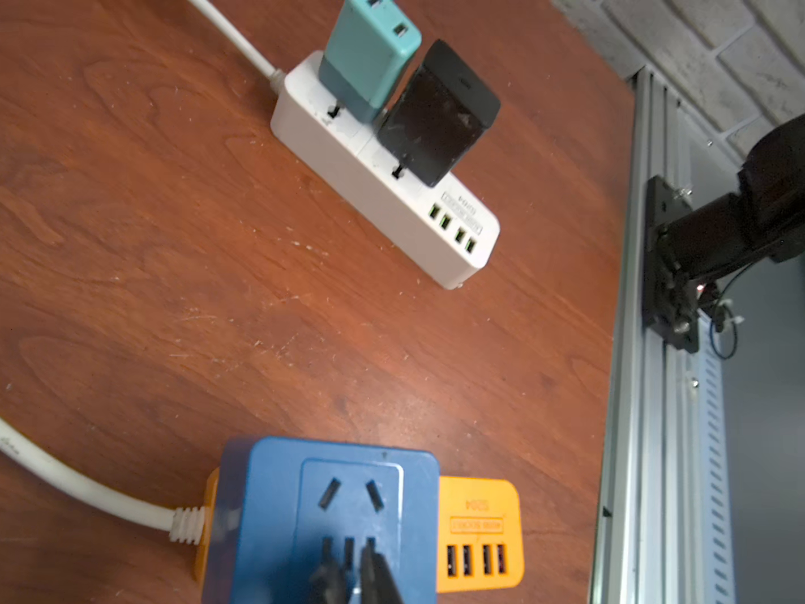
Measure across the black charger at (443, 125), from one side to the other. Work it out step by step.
True size: about 4.4 cm
Edge pixels: (404, 90), (469, 149)
Apparent size = sqrt((469 - 404)^2 + (149 - 90)^2) = 88 px
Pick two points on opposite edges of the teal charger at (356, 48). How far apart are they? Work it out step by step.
True size: about 4.1 cm
Edge pixels: (331, 33), (401, 74)
Apparent size = sqrt((401 - 331)^2 + (74 - 33)^2) = 81 px
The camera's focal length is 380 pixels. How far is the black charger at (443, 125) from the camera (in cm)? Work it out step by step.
Depth = focal length * true size / apparent size = 380 * 4.4 / 88 = 19.0 cm
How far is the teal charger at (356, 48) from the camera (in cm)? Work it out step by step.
Depth = focal length * true size / apparent size = 380 * 4.1 / 81 = 19.2 cm
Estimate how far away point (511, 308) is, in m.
0.282
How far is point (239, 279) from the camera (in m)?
0.197
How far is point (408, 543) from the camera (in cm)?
9.8
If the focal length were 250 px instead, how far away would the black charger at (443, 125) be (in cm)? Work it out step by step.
Depth = focal length * true size / apparent size = 250 * 4.4 / 88 = 12.5 cm
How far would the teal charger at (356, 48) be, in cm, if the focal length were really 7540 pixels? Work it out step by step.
Depth = focal length * true size / apparent size = 7540 * 4.1 / 81 = 381.7 cm
